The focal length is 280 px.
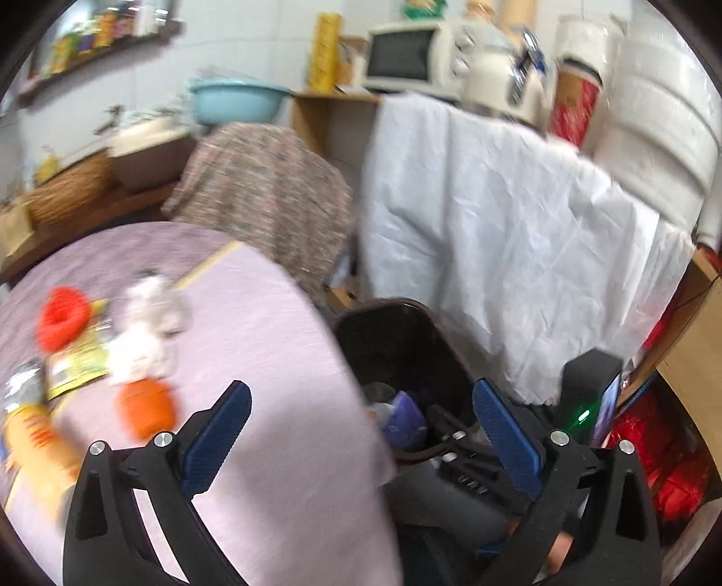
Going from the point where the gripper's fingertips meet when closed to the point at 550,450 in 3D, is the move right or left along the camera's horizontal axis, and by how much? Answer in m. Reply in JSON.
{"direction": "right", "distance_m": 0.055}

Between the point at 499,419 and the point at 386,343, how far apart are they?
0.529 m

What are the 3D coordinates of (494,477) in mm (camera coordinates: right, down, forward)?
(84, 112, 136)

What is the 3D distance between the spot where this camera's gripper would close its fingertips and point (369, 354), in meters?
0.493

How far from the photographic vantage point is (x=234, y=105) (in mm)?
571

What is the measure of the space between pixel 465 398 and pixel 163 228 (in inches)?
23.68

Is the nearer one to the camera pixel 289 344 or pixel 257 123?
pixel 289 344

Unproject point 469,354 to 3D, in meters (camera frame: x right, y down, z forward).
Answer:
(0.224, 0.111, 0.544)

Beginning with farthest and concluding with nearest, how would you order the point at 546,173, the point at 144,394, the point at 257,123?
the point at 257,123 → the point at 546,173 → the point at 144,394

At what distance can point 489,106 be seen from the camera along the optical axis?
37.3 centimetres

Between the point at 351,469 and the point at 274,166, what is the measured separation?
2.513ft

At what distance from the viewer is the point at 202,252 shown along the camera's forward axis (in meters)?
0.334

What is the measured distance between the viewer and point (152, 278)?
191 mm

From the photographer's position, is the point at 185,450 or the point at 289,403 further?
the point at 289,403

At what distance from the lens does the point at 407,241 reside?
23.96 inches

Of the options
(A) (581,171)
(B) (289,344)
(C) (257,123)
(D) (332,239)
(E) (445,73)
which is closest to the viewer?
(B) (289,344)

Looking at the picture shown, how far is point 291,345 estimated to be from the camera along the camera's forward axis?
0.811ft

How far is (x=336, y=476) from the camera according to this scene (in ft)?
0.549

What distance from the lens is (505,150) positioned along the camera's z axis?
373 mm

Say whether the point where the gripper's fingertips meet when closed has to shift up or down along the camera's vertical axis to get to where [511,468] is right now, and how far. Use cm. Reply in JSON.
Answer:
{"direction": "down", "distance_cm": 1.9}

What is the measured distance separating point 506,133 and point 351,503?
542 mm

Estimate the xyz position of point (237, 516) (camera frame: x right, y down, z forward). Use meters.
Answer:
(-0.085, 0.146, 0.131)

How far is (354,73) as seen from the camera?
72.8 cm

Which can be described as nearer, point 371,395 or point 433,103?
point 433,103

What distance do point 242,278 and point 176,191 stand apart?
49.9 cm

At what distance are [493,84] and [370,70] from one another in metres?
0.533

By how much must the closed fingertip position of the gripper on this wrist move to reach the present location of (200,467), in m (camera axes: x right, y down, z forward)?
(-0.049, 0.016, -0.068)
